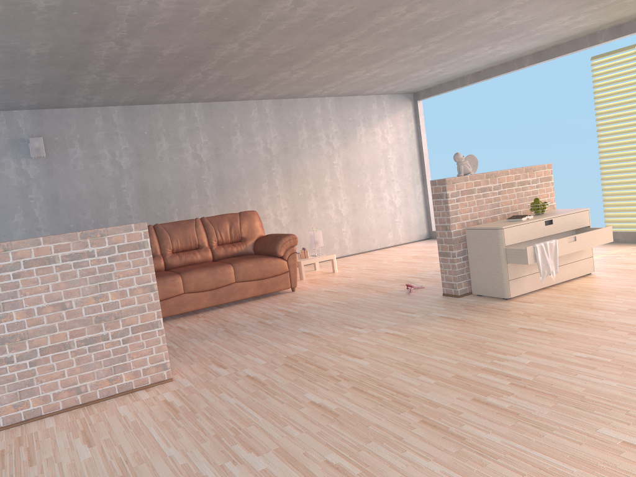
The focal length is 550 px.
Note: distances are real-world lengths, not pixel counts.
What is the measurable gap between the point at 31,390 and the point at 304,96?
587cm

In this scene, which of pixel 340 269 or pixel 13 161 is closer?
pixel 13 161

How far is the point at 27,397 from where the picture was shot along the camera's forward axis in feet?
10.5

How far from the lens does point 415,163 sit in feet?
30.4

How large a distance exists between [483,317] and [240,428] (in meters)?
2.19

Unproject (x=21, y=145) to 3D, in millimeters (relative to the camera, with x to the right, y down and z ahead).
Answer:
(-3438, -1077, 6386)

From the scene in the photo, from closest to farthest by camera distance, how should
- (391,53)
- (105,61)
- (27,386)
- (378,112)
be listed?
(27,386) → (105,61) → (391,53) → (378,112)

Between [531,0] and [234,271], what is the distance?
3.80 meters

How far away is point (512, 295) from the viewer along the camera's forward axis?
4549 mm

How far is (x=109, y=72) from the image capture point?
17.1 ft

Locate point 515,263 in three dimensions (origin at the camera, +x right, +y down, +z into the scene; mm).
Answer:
(1591, 203, 4442)

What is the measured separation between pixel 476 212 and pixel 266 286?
2.38m

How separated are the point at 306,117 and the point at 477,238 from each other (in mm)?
4247

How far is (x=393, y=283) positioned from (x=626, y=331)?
2.76 m

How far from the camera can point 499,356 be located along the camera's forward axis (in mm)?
3261

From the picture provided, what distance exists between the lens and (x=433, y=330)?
397 cm

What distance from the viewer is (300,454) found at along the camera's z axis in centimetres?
238

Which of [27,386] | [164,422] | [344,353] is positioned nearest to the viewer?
[164,422]

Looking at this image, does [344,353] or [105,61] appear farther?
[105,61]

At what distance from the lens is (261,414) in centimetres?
287

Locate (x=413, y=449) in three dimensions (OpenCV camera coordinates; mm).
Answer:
(396, 878, 2287)

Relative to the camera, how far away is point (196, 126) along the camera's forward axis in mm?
7404
